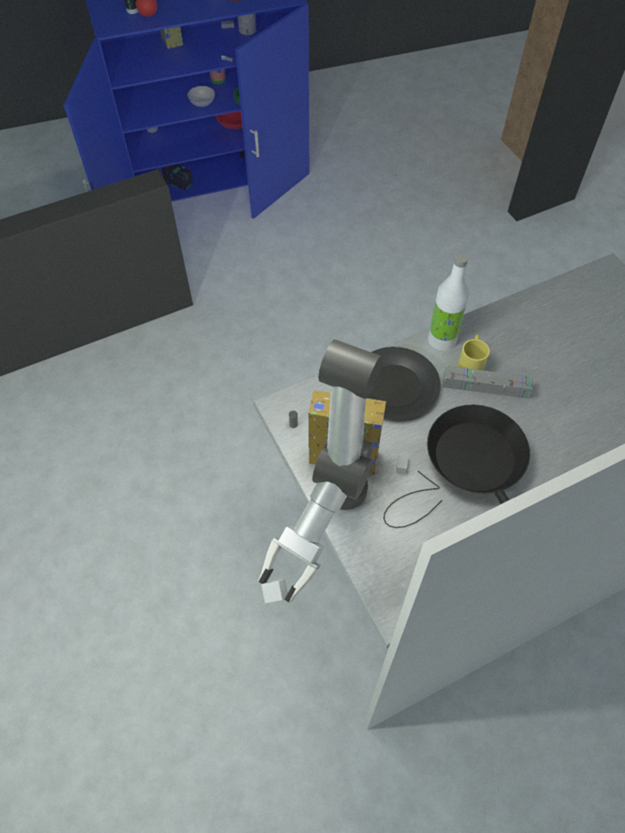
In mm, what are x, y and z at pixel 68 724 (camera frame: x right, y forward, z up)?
(-729, 2179, -921)

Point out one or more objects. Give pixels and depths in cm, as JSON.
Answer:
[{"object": "mug", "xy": [474, 353], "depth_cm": 187.5}]

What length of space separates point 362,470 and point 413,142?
2.765m

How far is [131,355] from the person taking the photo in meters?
2.913

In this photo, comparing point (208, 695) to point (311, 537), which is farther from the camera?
point (208, 695)

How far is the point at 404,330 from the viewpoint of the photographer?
297.7cm

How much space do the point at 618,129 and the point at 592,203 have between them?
58.9 cm

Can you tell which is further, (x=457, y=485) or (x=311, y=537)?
(x=457, y=485)

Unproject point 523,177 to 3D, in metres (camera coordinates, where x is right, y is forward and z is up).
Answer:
(0.909, 3.138, 1.028)

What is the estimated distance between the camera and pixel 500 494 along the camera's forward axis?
64.48 inches

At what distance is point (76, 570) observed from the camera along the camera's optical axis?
7.988 feet

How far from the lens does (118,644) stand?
7.561ft

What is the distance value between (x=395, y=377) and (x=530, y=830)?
4.354 feet

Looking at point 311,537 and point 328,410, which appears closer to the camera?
point 311,537

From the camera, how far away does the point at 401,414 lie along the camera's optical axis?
5.867ft

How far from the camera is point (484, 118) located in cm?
370.9

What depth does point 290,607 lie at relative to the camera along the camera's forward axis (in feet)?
7.767

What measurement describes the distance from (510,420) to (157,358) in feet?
5.284
